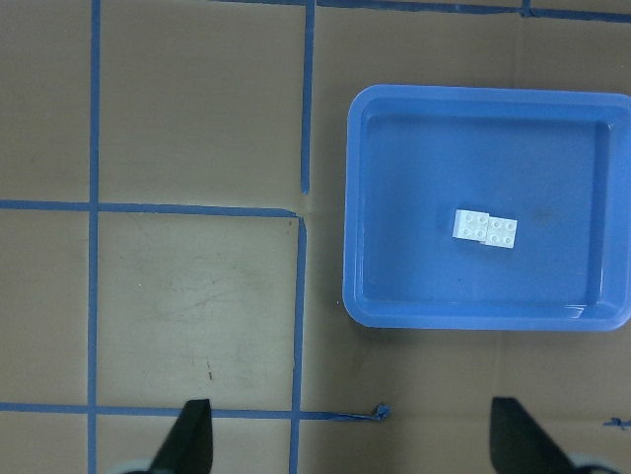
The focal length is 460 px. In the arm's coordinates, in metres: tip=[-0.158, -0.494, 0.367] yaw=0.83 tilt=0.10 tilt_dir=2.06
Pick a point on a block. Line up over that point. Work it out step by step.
Block: at (469, 224)
Going straight down, the gripper lands at: (320, 281)
Error right in the image ≈ 0.169 m
Error up in the image ≈ 0.064 m
Image right, in the arm's axes = (cos(yaw), sin(yaw)) = (cos(0.83), sin(0.83)) = (0.675, 0.738)
Image up, in the arm's axes = (-sin(yaw), cos(yaw)) = (-0.738, 0.675)
Move = error right × image right + error up × image up = 0.169 × (0.675, 0.738) + 0.064 × (-0.738, 0.675) = (0.067, 0.168) m
Target = tip + move = (-0.158, -0.494) + (0.067, 0.168) = (-0.091, -0.326) m
Length of the move = √(0.067² + 0.168²) = 0.181 m
Lined up before the move (within 0.02 m)? 0.181 ≥ 0.02, so no
